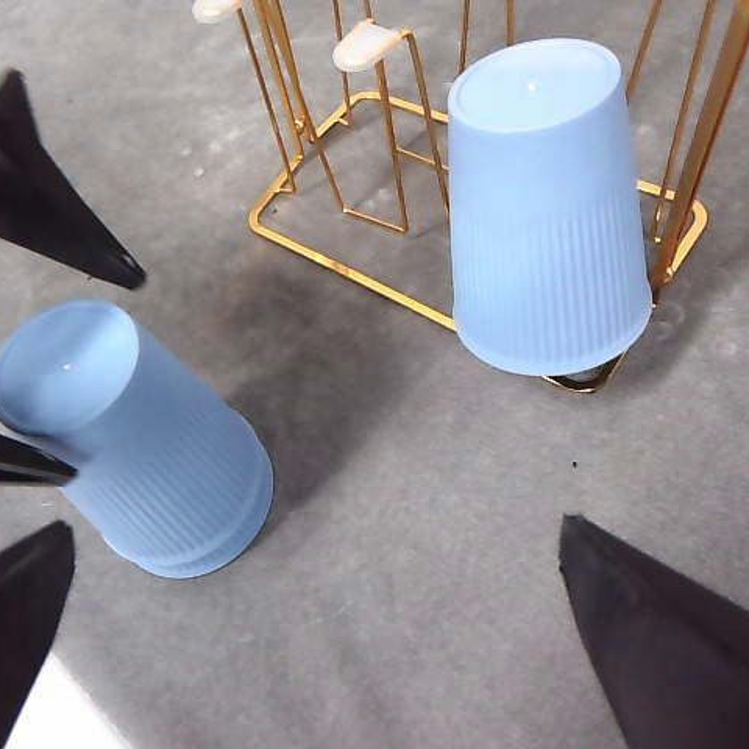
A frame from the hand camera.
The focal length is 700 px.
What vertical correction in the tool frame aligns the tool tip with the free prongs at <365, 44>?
Up by 9.1 cm.
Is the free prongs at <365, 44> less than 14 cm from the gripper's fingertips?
No.
